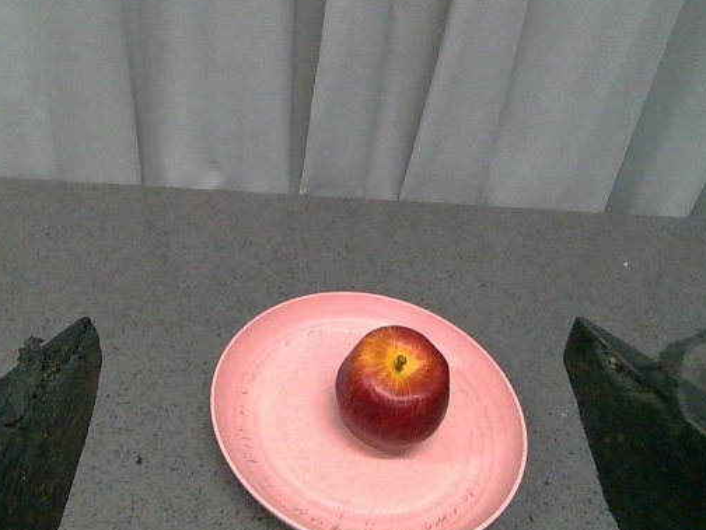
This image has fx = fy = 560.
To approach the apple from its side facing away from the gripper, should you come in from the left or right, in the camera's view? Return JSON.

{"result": "right"}

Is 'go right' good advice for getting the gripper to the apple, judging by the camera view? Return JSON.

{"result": "yes"}

